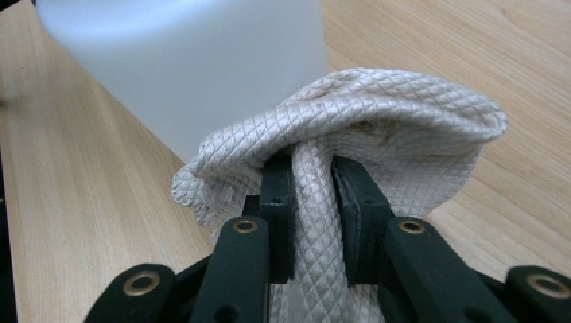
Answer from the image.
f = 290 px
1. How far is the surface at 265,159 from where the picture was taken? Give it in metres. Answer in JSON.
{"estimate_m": 0.09}
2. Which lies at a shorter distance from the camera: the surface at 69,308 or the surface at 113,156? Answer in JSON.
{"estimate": "surface at 69,308"}
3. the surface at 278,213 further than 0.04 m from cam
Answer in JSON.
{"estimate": true}
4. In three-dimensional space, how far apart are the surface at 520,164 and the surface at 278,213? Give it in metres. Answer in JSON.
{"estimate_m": 0.14}
